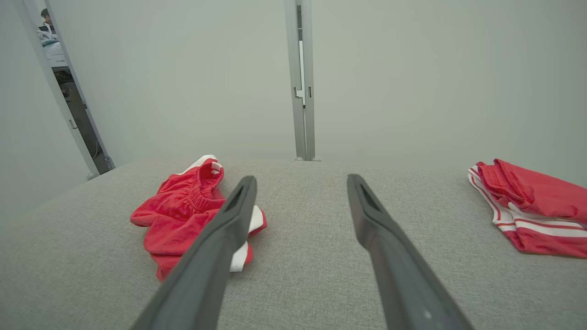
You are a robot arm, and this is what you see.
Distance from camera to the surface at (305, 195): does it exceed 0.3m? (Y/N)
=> Y.
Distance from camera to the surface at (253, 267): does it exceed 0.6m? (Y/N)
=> N.
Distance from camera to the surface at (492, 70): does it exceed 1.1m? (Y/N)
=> N.
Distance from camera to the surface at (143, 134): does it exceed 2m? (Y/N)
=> N.
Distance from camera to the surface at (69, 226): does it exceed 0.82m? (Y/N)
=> N.
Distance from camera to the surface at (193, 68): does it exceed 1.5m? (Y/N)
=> N.
